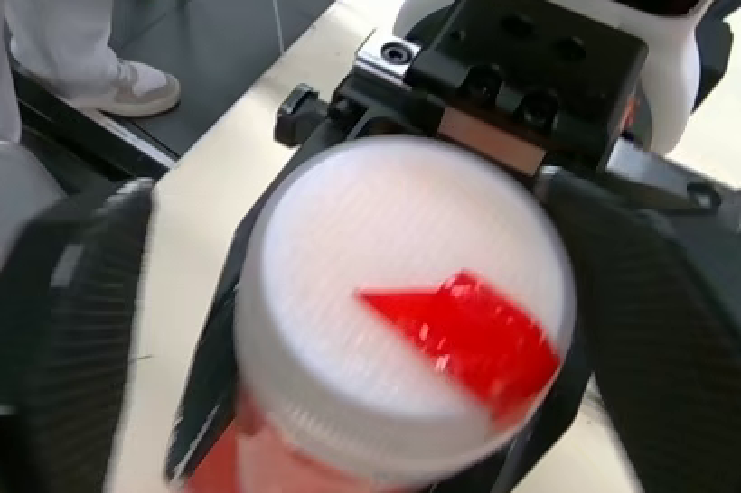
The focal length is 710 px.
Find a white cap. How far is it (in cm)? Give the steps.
Location: (387, 213)
Edges: (323, 462), (476, 157)
Apparent size = sqrt((476 - 323)**2 + (462 - 157)**2) = 341 px
Actual size ~ 4.5 cm
Distance = focal length * actual size / apparent size = 710 * 4.5 / 341 = 9.4 cm
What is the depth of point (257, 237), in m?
0.090
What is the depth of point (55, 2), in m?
0.970
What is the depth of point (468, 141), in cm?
12.4
